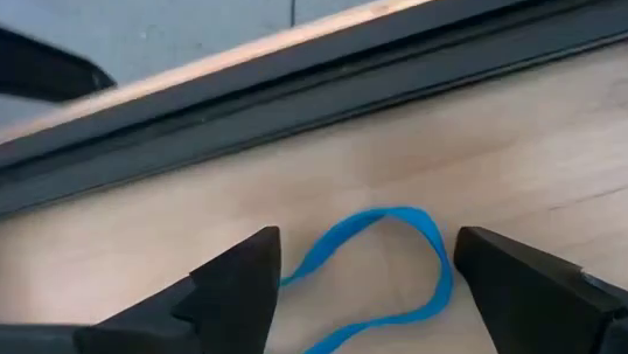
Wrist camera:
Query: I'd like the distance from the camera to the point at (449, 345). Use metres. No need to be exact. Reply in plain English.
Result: The point at (449, 345) sits 0.10 metres from the camera.
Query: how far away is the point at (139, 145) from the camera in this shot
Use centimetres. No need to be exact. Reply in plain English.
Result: The point at (139, 145) is at a depth of 10 centimetres.
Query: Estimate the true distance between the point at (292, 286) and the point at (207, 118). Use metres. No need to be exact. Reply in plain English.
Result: Going straight from the point at (292, 286) to the point at (207, 118) covers 0.05 metres.
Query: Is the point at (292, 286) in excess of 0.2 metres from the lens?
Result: no
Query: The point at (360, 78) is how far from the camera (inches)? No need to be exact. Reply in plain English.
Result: The point at (360, 78) sits 3 inches from the camera.
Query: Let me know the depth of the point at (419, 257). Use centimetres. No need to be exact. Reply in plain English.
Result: The distance between the lens and the point at (419, 257) is 10 centimetres.
